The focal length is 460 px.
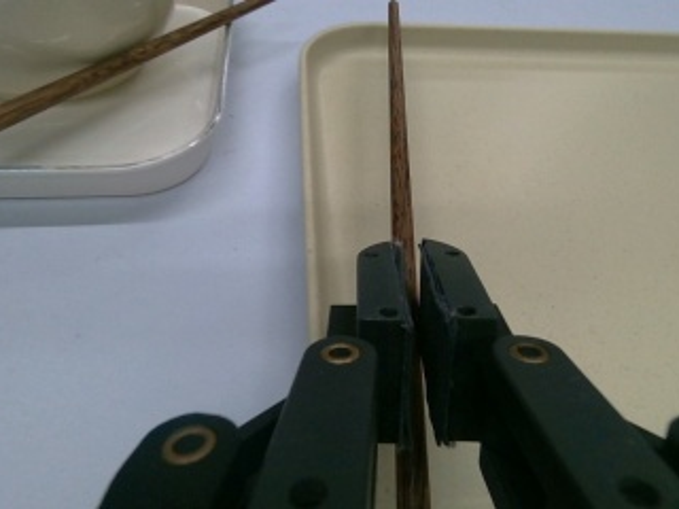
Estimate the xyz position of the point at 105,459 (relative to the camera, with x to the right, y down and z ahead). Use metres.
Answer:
(-0.053, 0.046, 0.106)

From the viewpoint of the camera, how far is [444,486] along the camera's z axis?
0.334 feet

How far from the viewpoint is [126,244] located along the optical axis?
0.144 m

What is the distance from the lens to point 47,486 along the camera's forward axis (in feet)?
0.335

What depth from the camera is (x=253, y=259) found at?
14.2cm

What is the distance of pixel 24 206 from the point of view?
151 mm

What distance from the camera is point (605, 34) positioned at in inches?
8.76

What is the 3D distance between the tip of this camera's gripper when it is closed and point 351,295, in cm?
2.3

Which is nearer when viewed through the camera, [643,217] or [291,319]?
[291,319]

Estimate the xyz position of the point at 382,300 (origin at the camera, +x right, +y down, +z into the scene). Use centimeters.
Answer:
(0.8, 0.8, 8.1)

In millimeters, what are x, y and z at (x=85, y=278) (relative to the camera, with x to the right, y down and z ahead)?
(-73, 7, 135)

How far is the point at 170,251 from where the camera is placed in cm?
14.3

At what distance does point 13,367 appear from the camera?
119 millimetres

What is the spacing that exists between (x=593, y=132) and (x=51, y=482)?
21.4 cm

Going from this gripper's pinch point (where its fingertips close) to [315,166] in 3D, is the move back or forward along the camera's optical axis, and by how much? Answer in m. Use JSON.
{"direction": "forward", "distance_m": 0.047}

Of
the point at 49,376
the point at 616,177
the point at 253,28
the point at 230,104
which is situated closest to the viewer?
the point at 49,376

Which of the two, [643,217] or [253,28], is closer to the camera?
[643,217]

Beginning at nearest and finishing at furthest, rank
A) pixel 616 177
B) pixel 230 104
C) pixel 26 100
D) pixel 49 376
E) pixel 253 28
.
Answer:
pixel 49 376 < pixel 26 100 < pixel 616 177 < pixel 230 104 < pixel 253 28

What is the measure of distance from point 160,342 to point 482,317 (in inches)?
3.46

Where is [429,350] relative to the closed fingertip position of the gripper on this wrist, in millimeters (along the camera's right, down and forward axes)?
(2, 11, -26)

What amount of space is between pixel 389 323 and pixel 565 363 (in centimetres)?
2.7

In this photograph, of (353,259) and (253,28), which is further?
(253,28)

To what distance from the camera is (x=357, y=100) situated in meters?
0.191

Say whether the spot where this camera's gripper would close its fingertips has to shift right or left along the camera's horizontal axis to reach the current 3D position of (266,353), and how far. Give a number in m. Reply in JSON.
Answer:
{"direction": "left", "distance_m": 0.034}

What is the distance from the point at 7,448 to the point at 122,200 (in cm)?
7.8

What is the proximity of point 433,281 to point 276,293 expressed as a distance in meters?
0.060

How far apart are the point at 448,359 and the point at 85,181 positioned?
0.397ft
